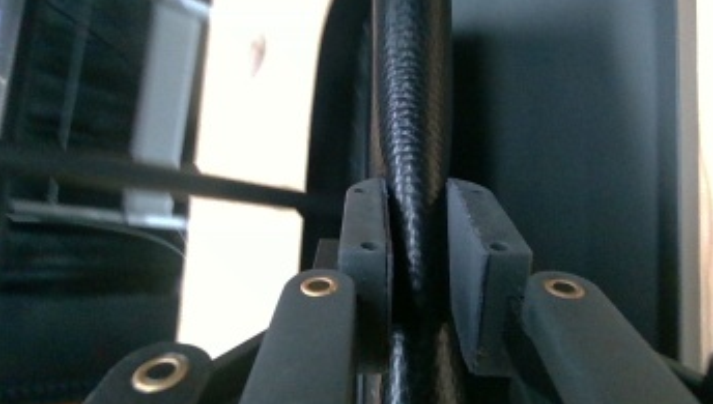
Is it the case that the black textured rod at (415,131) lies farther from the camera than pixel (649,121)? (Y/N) N
